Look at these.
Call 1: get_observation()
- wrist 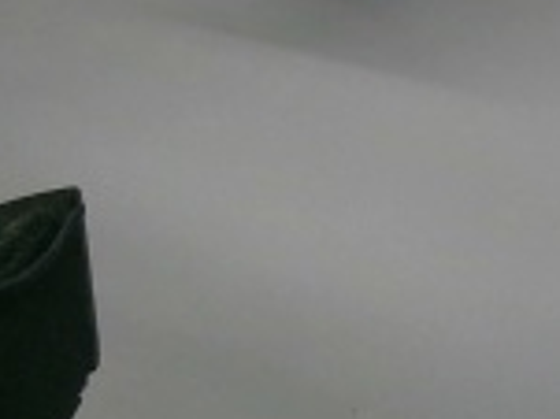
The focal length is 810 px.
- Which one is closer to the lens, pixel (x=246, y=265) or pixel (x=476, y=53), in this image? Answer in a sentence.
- Weighing pixel (x=246, y=265) against pixel (x=476, y=53) for camera distance, the nearer is pixel (x=246, y=265).
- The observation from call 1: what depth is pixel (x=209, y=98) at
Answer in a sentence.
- The z-distance from the camera to pixel (x=209, y=98) is 26.7 cm.
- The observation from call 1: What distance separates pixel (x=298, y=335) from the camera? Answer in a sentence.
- Pixel (x=298, y=335) sits 19.8 cm from the camera.
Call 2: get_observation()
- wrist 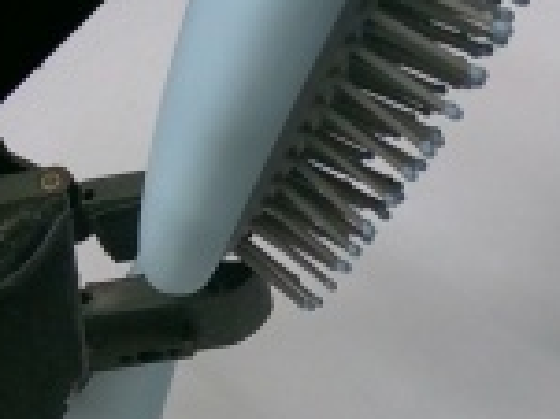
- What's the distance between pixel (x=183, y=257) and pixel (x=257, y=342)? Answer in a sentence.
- As the crow flies, pixel (x=183, y=257) to pixel (x=257, y=342) is 21.1 cm.
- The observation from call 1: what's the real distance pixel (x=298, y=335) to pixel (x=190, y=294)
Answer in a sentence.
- As the crow flies, pixel (x=298, y=335) to pixel (x=190, y=294) is 3.2 cm.
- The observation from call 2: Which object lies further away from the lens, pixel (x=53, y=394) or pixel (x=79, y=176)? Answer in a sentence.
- Given pixel (x=53, y=394) and pixel (x=79, y=176), the farther one from the lens is pixel (x=79, y=176).
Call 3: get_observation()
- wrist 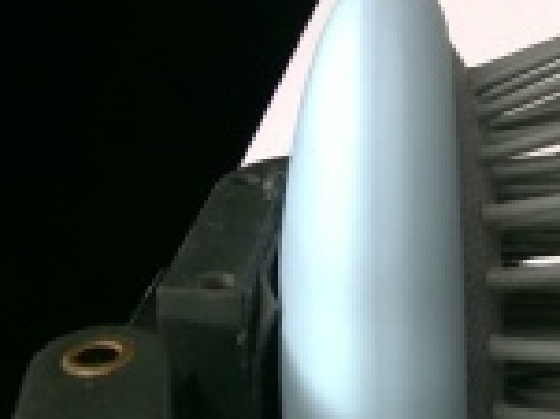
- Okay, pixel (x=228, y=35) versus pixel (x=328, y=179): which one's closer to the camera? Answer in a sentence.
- Of pixel (x=228, y=35) and pixel (x=328, y=179), the one in front from the camera's view is pixel (x=328, y=179).
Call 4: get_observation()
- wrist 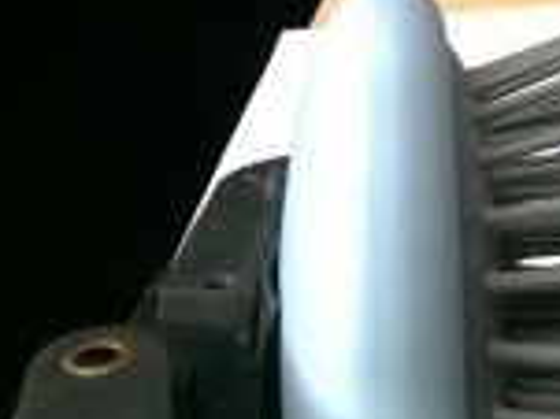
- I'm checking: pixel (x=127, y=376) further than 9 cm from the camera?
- no
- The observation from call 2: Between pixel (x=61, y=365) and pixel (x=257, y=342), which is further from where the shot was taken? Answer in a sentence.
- Seen from the camera, of pixel (x=257, y=342) and pixel (x=61, y=365) the further one is pixel (x=257, y=342).
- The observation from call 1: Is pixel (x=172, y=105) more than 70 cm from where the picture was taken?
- no
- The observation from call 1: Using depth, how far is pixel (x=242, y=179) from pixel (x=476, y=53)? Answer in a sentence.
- The estimated distance from pixel (x=476, y=53) to pixel (x=242, y=179) is 8.9 cm.
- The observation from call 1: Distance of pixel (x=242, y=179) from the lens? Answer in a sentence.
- Seen from the camera, pixel (x=242, y=179) lies at a depth of 23.8 cm.
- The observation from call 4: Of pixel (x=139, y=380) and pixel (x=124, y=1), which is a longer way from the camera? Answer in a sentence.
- Of pixel (x=139, y=380) and pixel (x=124, y=1), the one sitting further away is pixel (x=124, y=1).
